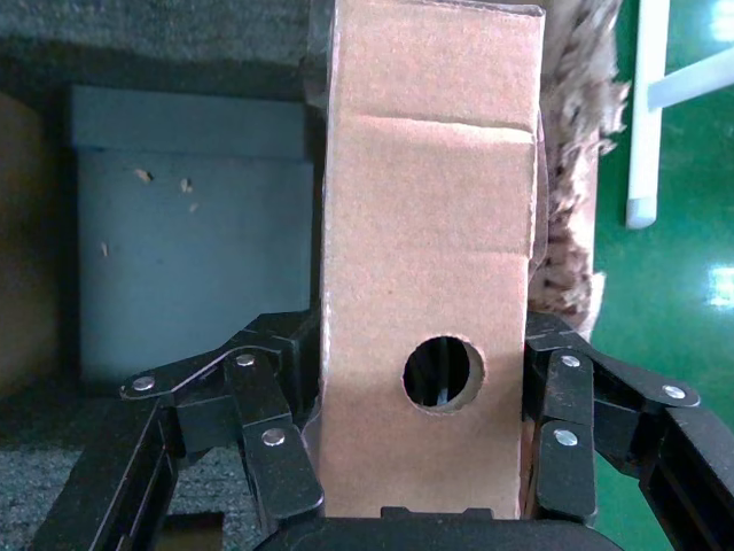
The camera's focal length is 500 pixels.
[INFO] point (116, 46) distance from lens: 26.3 centimetres.
[INFO] estimated 3D distance, point (499, 479) to point (194, 496): 20.5 centimetres.
[INFO] point (713, 318) to point (116, 46) straight line: 140.4 centimetres.
[INFO] point (110, 265) range from camera: 35.7 centimetres.
